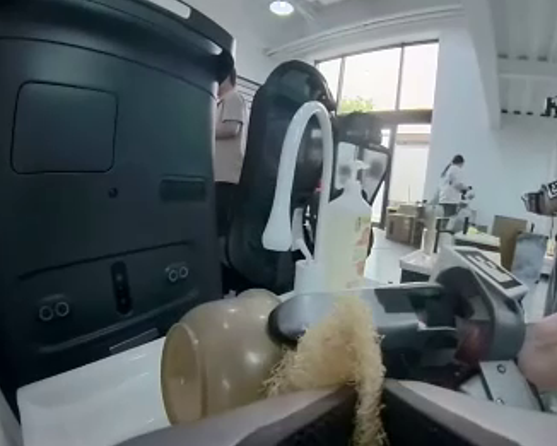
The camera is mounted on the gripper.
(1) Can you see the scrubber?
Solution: Yes
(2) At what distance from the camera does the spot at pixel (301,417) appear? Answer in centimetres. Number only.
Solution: 7.0
